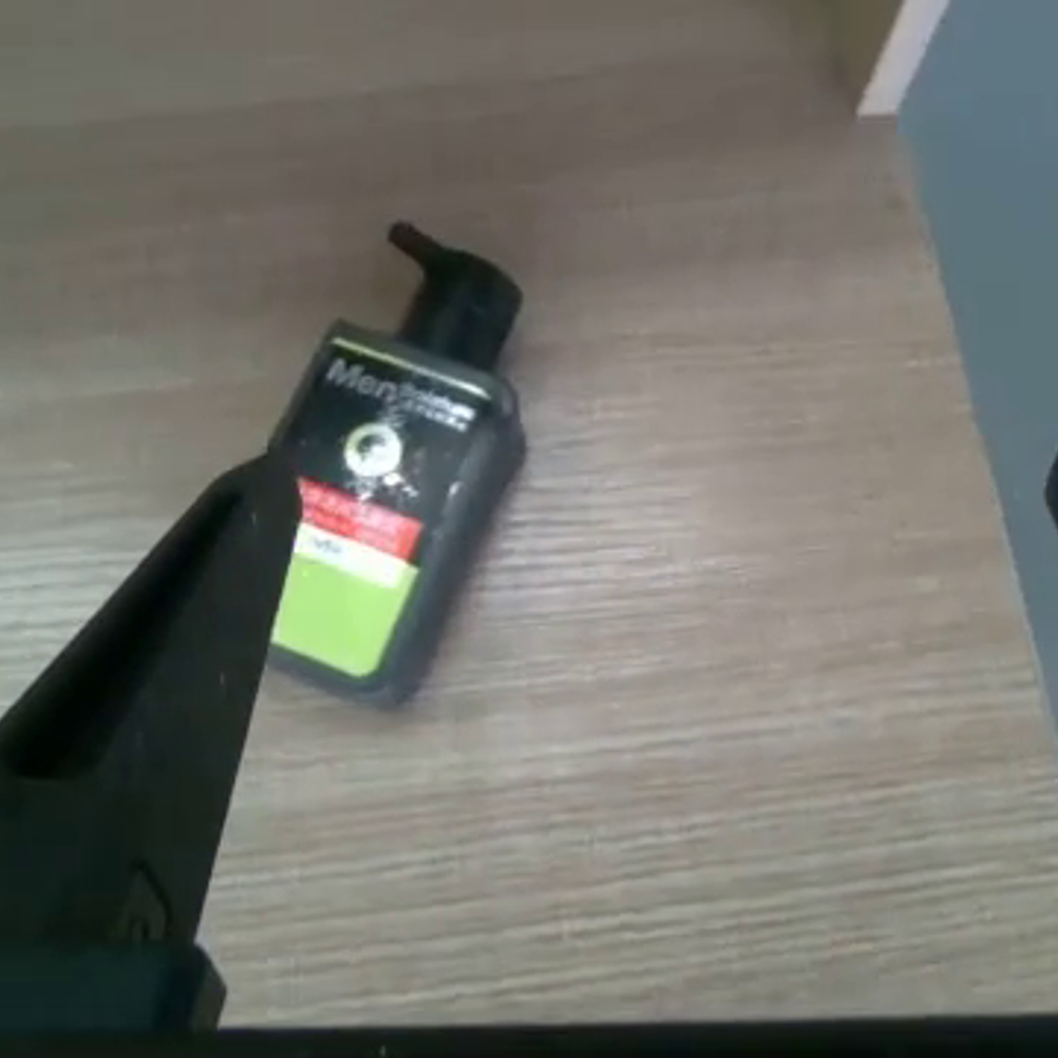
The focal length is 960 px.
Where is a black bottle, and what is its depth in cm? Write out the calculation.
Pixel: (404, 436)
Endpoints: (296, 672), (483, 260)
Span in the image = √((483 - 296)² + (672 - 260)²) = 452 px
Actual span ≈ 13.2 cm
Depth = focal length × actual span / span in the image = 960 × 13.2 / 452 = 28.0 cm
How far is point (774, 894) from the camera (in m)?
0.291
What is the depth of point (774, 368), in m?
0.338
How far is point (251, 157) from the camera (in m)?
0.356
